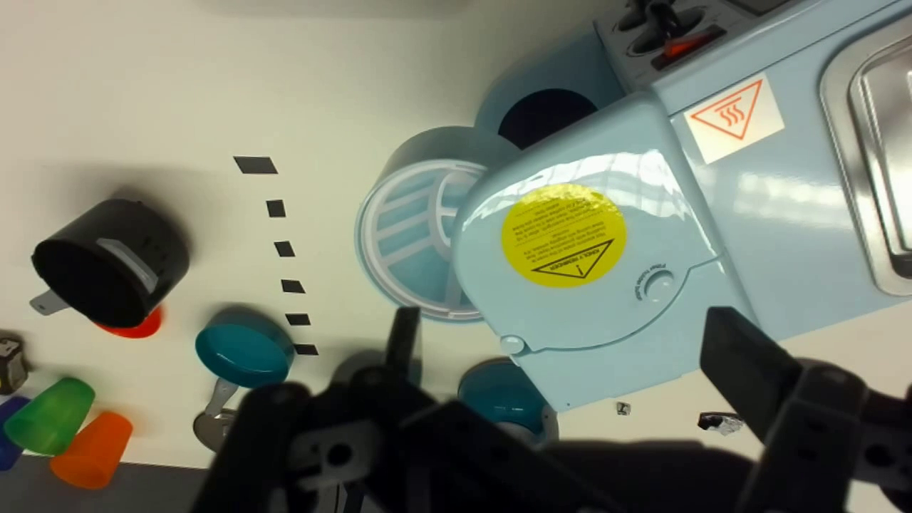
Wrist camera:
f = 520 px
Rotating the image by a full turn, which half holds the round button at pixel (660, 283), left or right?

right

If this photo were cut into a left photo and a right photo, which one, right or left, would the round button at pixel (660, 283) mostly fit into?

right

